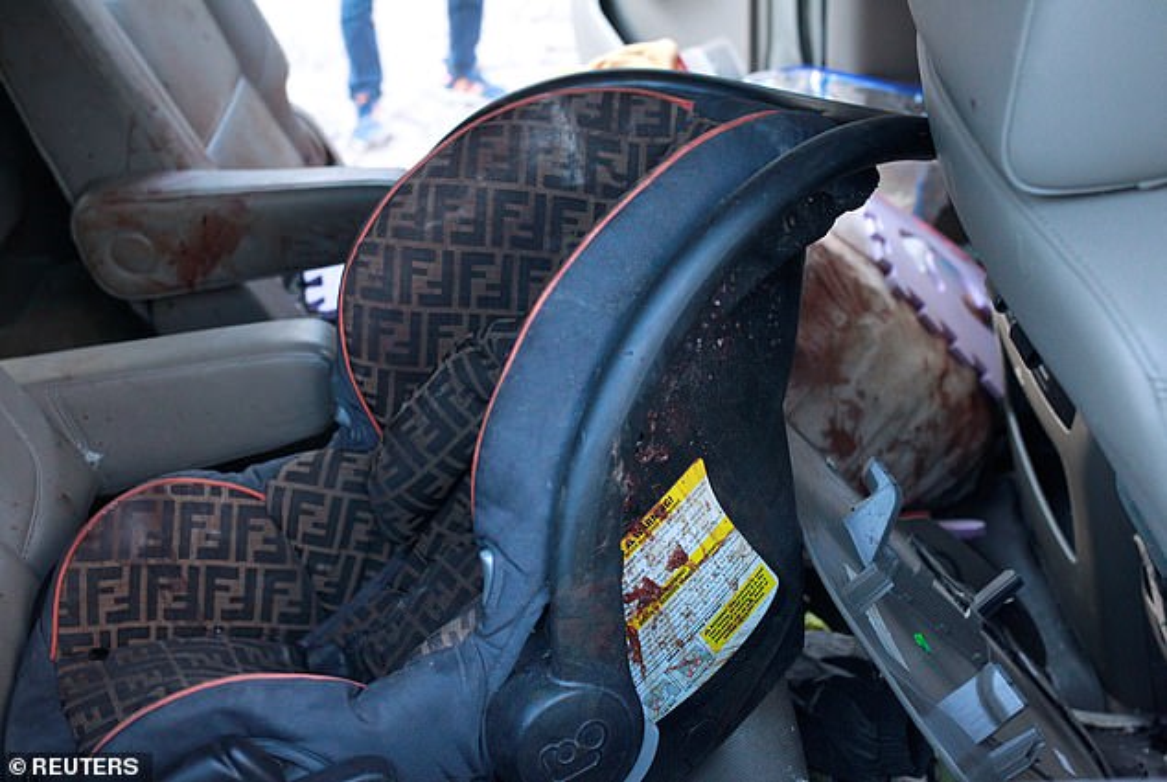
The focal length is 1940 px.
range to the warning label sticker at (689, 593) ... 125.5 cm
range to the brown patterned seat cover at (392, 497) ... 149.0 cm
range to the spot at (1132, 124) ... 116.0 cm
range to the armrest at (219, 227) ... 180.9 cm
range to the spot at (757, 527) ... 128.9 cm
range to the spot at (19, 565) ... 142.2 cm
